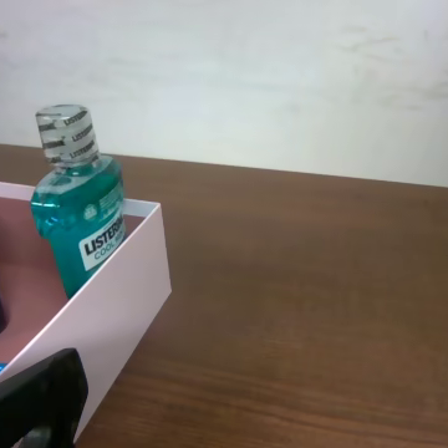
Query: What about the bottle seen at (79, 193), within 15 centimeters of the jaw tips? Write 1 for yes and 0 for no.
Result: 0
